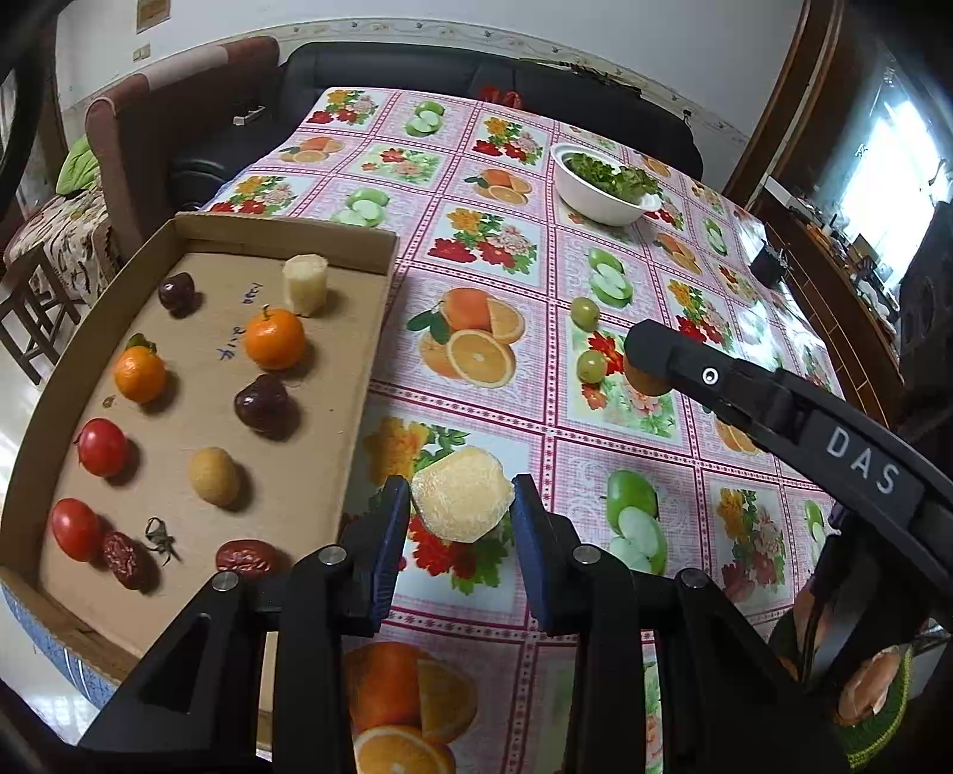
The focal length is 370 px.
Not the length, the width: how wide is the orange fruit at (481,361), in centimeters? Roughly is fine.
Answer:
5
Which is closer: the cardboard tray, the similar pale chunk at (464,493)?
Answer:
similar pale chunk
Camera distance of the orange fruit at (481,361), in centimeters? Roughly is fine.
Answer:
24
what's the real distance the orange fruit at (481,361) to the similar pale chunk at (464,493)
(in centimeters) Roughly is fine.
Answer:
14
